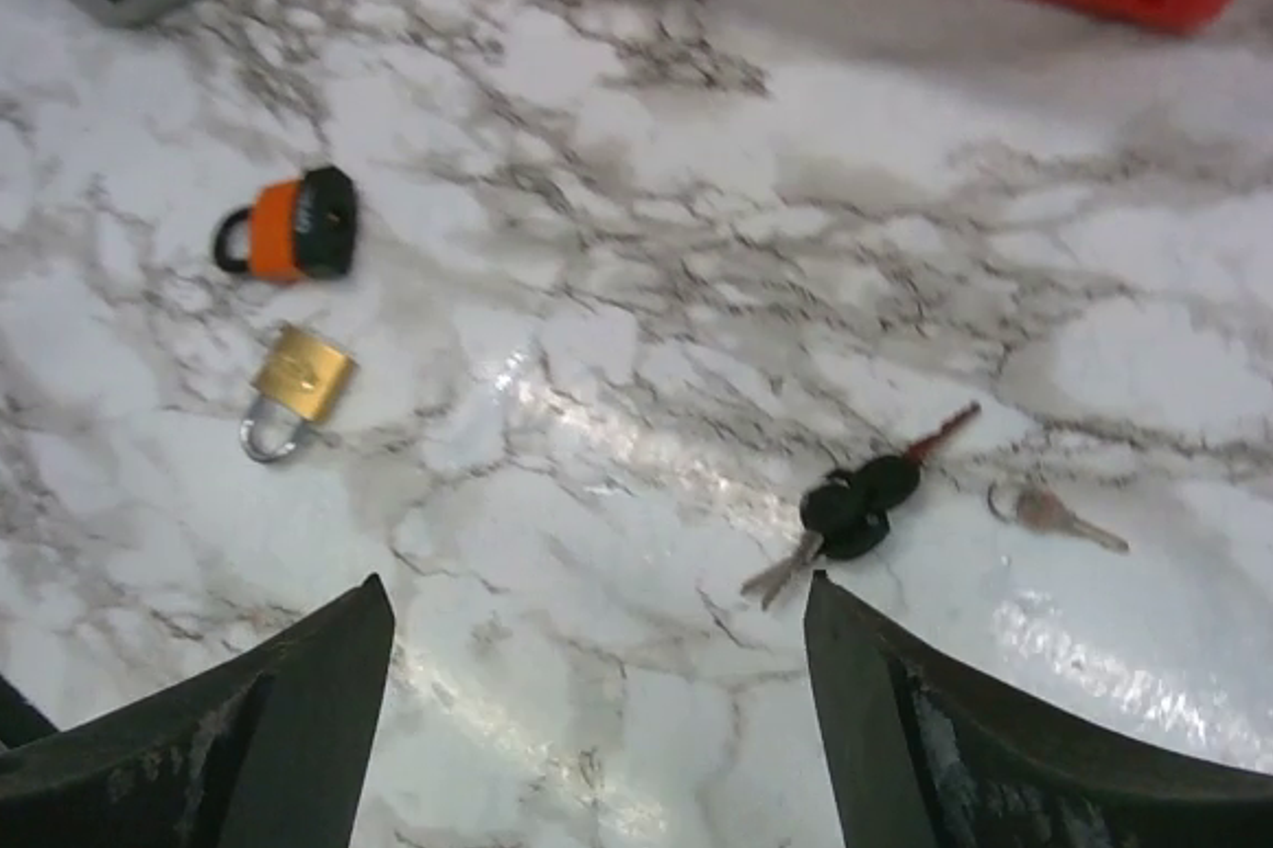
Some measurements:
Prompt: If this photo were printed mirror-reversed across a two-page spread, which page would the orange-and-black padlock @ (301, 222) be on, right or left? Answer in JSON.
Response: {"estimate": "right"}

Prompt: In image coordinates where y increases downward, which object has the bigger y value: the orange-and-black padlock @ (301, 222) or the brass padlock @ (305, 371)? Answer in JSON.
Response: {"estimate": "the brass padlock"}

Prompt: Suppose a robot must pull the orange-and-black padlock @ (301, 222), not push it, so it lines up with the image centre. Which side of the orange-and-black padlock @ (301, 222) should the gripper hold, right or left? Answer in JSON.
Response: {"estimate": "right"}

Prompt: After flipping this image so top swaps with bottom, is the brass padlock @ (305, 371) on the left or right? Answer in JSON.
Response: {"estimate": "left"}

